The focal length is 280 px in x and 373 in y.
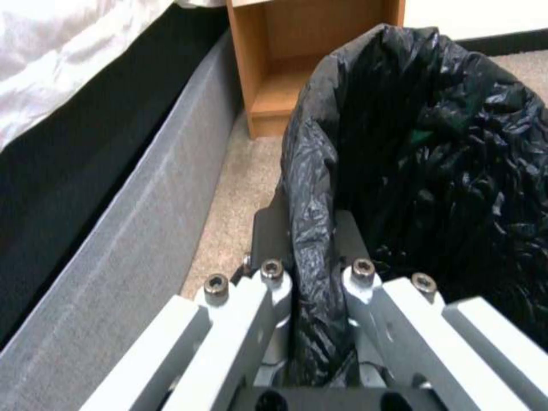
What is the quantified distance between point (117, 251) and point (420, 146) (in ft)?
1.272

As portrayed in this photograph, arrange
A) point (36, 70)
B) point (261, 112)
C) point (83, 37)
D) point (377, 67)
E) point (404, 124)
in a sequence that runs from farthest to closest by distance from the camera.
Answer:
point (261, 112)
point (83, 37)
point (36, 70)
point (404, 124)
point (377, 67)

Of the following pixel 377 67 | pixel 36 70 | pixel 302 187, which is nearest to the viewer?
pixel 302 187

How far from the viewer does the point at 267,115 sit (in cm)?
79.7

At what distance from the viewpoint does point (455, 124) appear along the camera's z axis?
0.588 feet

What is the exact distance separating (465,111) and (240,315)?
0.177 m

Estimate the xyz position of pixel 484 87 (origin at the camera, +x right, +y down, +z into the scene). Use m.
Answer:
(0.130, -0.053, 0.170)

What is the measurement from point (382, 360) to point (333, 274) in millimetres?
25

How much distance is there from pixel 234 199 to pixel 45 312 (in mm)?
417

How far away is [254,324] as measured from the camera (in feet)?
0.256

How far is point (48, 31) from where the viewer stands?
286mm

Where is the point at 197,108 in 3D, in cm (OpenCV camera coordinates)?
(-17.0, -16.1, 62.8)

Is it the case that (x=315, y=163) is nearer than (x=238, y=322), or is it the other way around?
(x=238, y=322)

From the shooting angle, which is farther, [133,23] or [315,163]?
[133,23]

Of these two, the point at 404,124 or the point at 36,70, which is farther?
the point at 36,70

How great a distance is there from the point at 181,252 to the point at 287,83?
529 millimetres

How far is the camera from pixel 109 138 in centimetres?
43.0

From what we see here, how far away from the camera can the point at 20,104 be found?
271 millimetres

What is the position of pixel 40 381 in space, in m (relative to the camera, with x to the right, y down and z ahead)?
(-0.252, 0.144, 0.298)

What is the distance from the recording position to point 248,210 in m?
0.655

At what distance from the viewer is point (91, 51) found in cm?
34.2

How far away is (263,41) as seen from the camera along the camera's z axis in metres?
0.913
